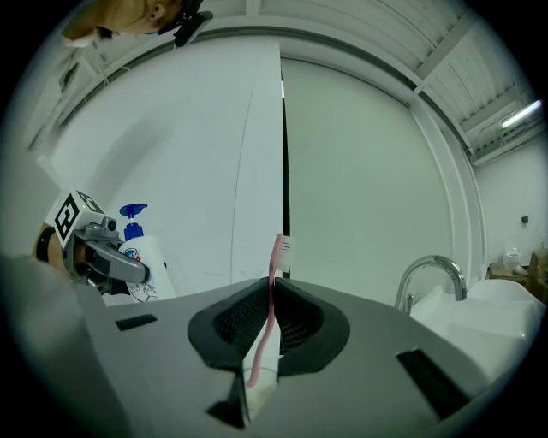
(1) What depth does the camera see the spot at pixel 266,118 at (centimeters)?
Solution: 29.8 cm
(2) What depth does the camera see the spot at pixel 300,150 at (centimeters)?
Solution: 48.7 cm
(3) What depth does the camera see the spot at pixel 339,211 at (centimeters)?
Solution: 45.2 cm
